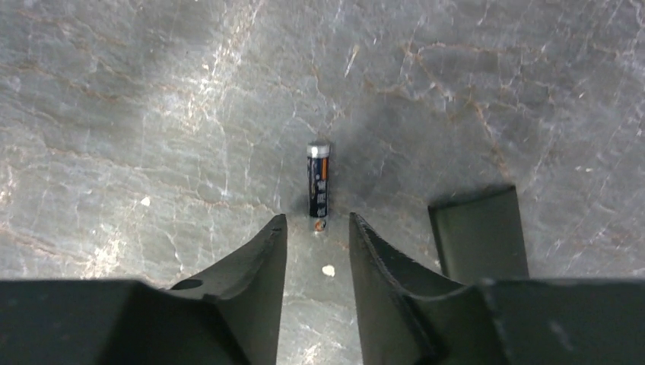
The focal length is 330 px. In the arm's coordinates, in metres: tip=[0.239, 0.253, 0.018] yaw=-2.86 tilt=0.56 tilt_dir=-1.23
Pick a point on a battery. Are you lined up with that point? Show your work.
Battery: at (319, 147)
Spot straight below the gripper: (318, 217)
Error right in the picture ≈ 0.001 m
Error up in the picture ≈ 0.033 m
Picture right, in the arm's axes = (cos(yaw), sin(yaw)) = (cos(-2.86), sin(-2.86)) = (-0.961, -0.278)
Picture up, in the arm's axes = (-sin(yaw), cos(yaw)) = (0.278, -0.961)
Move = error right × picture right + error up × picture up = 0.001 × (-0.961, -0.278) + 0.033 × (0.278, -0.961) = (0.008, -0.032) m
Target = tip + move = (0.239, 0.253) + (0.008, -0.032) = (0.247, 0.221) m
Distance to move = √(0.008² + (-0.032)²) = 0.033 m
Lined up (within 0.02 m)? 0.033 ≥ 0.02, so no
